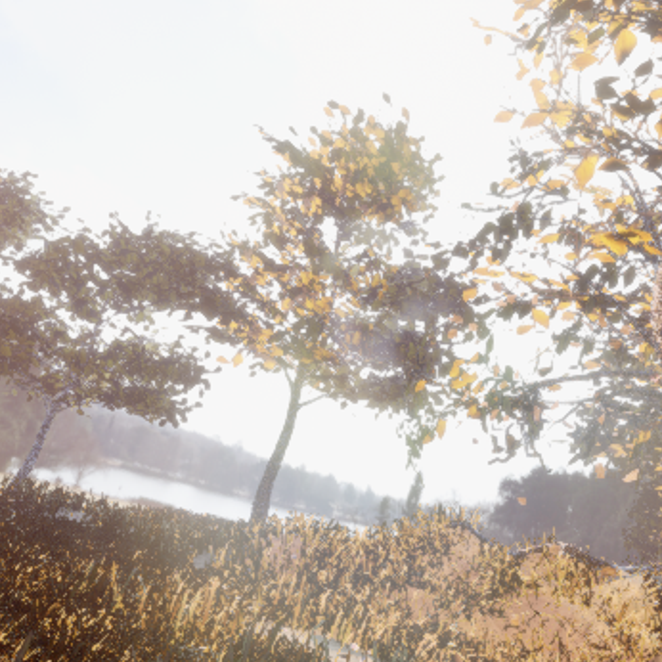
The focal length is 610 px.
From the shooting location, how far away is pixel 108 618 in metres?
13.5

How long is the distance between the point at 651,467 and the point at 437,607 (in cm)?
4346

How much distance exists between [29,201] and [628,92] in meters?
38.8

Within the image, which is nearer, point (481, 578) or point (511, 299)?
point (511, 299)

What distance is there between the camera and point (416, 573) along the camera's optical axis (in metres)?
24.4

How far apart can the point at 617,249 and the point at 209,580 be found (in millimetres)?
16319

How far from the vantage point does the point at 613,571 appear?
15096 millimetres

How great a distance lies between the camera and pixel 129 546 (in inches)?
878

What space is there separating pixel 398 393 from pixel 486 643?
2563 cm

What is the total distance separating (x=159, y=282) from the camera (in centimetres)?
4322

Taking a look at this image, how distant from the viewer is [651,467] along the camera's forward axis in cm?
5721

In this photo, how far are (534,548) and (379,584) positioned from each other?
27.6ft

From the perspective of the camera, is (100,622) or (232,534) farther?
(232,534)

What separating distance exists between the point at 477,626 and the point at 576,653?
3.91 m

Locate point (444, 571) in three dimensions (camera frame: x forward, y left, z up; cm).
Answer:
(2491, -464, -942)

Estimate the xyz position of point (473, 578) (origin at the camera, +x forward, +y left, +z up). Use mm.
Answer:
(24509, -5693, -9592)

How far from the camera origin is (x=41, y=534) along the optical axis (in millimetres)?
20837

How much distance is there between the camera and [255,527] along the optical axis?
89.7 ft

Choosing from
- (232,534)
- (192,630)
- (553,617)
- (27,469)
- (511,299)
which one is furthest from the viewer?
(27,469)

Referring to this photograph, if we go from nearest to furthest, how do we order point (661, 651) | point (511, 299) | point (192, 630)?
point (192, 630), point (511, 299), point (661, 651)

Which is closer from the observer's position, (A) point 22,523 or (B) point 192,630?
(B) point 192,630

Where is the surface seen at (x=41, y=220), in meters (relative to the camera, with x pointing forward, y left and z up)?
(47.64, 21.86, 8.59)

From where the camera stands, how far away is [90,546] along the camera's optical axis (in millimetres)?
20563
